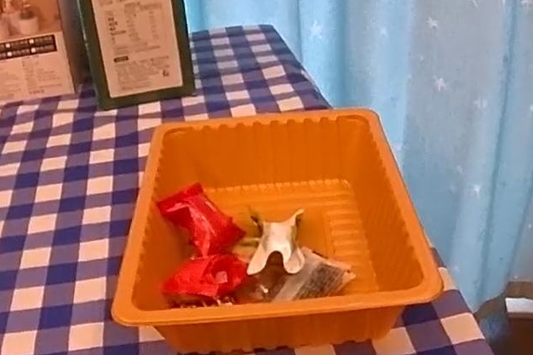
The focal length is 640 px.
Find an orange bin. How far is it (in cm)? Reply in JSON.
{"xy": [323, 163], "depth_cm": 62.6}
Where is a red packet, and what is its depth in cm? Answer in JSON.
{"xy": [210, 228], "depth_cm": 52.5}
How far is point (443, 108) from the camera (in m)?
1.105
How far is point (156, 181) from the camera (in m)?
0.546
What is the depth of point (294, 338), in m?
0.452
